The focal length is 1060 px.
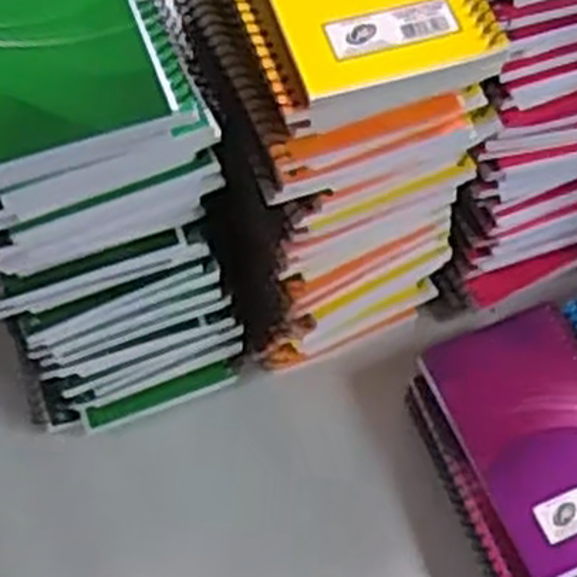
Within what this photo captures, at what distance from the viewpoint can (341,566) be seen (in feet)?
1.738

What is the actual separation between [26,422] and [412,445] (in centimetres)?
20.0

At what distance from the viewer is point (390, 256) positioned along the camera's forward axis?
523mm

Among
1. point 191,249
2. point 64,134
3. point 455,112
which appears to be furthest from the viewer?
point 191,249

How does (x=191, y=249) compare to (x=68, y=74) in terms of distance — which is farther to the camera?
(x=191, y=249)

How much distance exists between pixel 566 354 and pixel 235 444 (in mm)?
178

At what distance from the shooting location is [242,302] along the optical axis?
1.814ft

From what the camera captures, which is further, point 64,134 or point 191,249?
point 191,249

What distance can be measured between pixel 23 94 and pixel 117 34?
0.137ft

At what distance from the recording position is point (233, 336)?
561 millimetres

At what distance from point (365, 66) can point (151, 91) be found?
81 millimetres

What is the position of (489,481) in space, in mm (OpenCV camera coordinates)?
(98, 93, 512)

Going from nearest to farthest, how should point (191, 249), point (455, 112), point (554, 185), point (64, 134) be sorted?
point (64, 134), point (455, 112), point (191, 249), point (554, 185)

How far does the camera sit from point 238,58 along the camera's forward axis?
436 mm

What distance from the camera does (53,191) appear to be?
0.392 m

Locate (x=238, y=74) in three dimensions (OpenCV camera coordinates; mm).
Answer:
(-21, -89, 440)

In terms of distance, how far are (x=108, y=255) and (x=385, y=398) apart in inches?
7.08

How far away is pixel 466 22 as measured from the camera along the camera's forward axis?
0.404 m

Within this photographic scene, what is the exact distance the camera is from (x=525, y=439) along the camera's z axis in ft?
1.692

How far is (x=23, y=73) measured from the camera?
0.389 meters

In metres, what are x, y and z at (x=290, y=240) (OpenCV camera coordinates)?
(0.001, -0.021, 0.468)

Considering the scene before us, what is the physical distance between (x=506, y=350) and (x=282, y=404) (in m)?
0.122

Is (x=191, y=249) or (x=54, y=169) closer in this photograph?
(x=54, y=169)
